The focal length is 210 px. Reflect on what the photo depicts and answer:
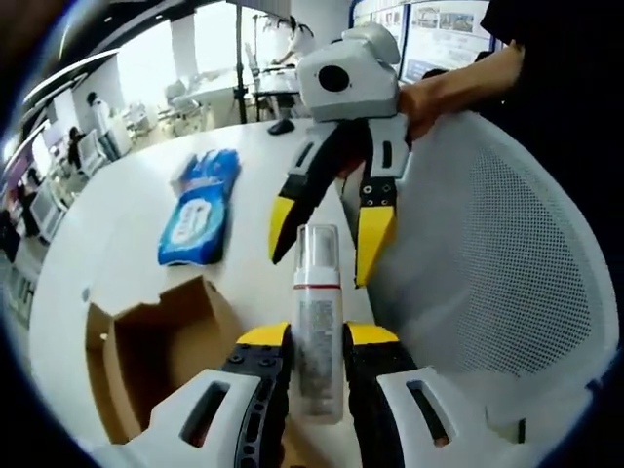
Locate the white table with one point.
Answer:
(117,224)

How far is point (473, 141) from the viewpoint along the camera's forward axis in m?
0.18

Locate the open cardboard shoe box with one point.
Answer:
(146, 351)

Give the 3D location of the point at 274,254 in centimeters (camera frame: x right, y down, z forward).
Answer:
(-3.2, 1.6, 14.7)

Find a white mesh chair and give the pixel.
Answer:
[487,272]

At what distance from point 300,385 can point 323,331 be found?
1.28 inches

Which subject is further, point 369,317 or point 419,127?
point 369,317

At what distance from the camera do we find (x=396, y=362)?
0.214 feet

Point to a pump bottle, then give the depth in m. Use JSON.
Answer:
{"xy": [317, 312], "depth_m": 0.100}

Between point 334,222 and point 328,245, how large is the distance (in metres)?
0.25

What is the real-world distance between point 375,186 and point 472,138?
0.601 feet

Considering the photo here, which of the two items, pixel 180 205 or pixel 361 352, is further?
pixel 180 205

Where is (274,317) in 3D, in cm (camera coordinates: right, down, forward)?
(-5.9, 11.2, 25.4)

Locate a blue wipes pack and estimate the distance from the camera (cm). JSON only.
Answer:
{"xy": [199, 206], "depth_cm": 33.3}

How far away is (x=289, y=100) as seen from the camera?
6.067 feet

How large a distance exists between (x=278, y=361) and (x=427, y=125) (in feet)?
0.83

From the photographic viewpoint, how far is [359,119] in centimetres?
14.8

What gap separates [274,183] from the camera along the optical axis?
432 mm

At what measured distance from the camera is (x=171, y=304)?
0.602 feet

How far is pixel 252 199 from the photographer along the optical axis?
0.40 meters

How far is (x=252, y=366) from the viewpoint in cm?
6.6

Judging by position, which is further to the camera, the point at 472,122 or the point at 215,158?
the point at 215,158
